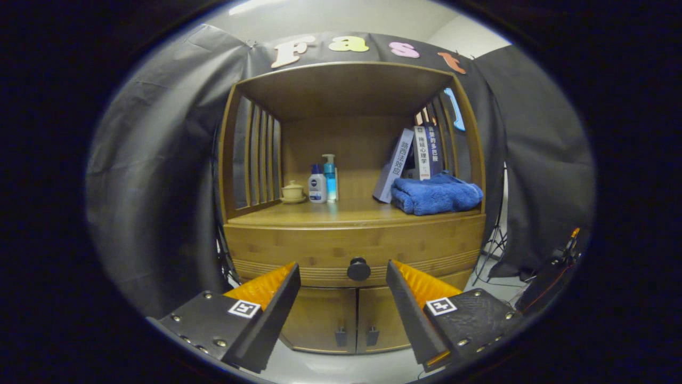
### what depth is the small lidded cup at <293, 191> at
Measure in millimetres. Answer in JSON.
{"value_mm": 553}

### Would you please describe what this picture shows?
A two-jawed gripper faces a wooden cabinet holding a lidded cup, two bottles, some books and a blue towel, with dark fabric hung around it and colourful letters above.

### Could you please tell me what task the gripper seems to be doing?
Possibly reaching to open a drawer

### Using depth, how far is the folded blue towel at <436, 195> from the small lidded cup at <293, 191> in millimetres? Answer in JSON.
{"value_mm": 426}

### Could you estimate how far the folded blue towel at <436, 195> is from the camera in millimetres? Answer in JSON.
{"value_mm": 296}

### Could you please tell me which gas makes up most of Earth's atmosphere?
Nitrogen

